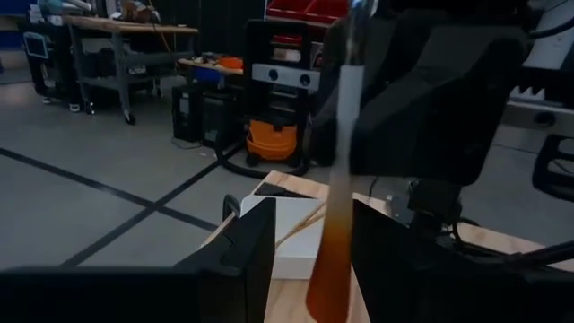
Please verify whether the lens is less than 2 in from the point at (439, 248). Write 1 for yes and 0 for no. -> 0
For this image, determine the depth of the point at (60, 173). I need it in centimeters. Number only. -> 214.1
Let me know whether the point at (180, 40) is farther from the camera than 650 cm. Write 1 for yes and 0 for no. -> 0
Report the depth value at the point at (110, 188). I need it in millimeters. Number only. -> 2063
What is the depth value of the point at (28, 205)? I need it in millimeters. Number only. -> 1789
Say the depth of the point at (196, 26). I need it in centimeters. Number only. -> 408.6
